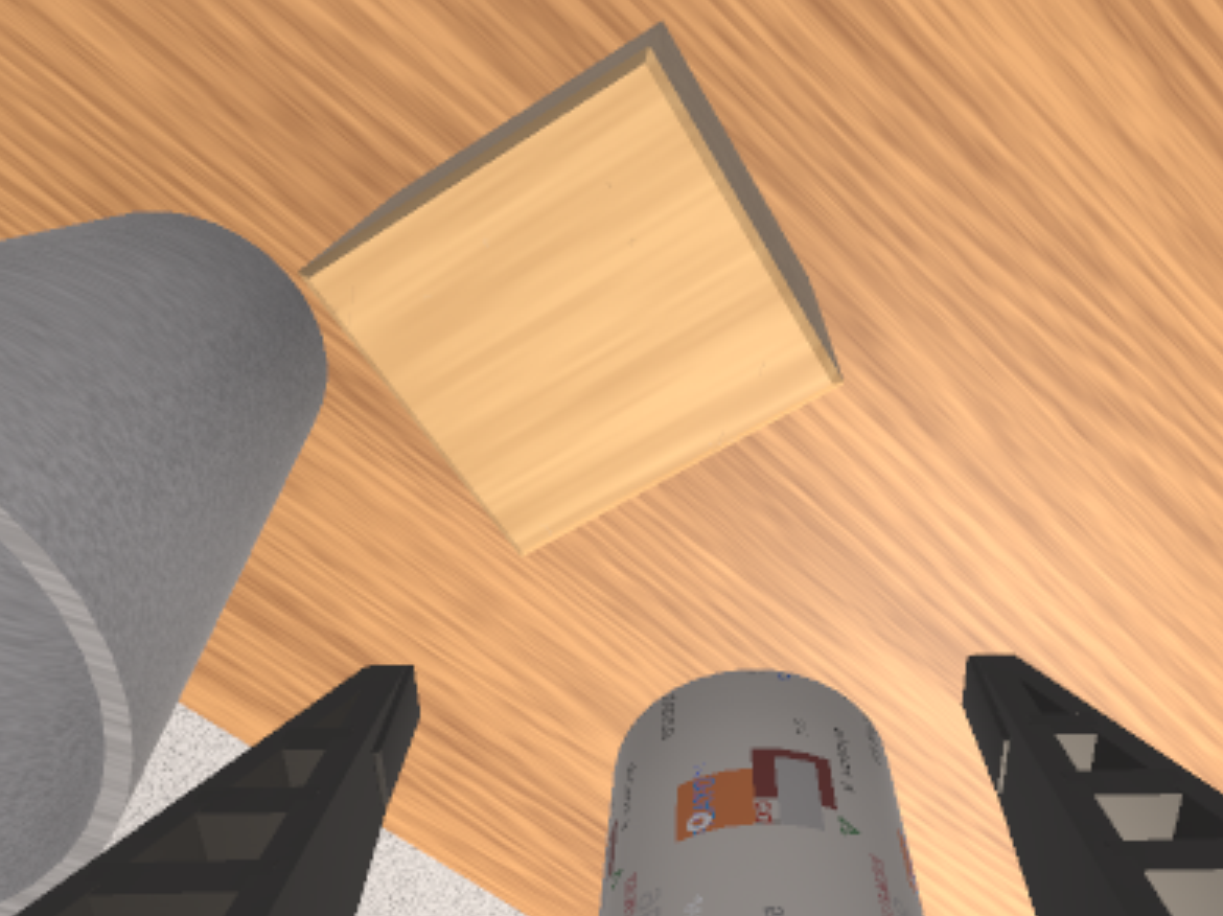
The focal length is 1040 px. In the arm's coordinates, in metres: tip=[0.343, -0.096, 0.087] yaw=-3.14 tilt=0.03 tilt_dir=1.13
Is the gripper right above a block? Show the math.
Block: at (584, 296)
Going straight down, the gripper lands at: (695, 388)
Offset right in the image: about -0.015 m
Offset up in the image: about 0.037 m
Image right, in the arm's axes = (cos(yaw), sin(yaw)) = (cos(-3.14), sin(-3.14)) = (-1.000, -0.002)
Image up, in the arm's axes = (-sin(yaw), cos(yaw)) = (0.002, -1.000)
Move = offset right * image right + offset up * image up = -0.015 * (-1.000, -0.002) + 0.037 * (0.002, -1.000) = (0.015, -0.037) m
New position = tip + move = (0.343, -0.096) + (0.015, -0.037) = (0.358, -0.133) m
Distance to move = sqrt(0.015^2 + (-0.037)^2) = 0.040 m
Lined up (within 0.02 m)? 0.040 >= 0.02, so no
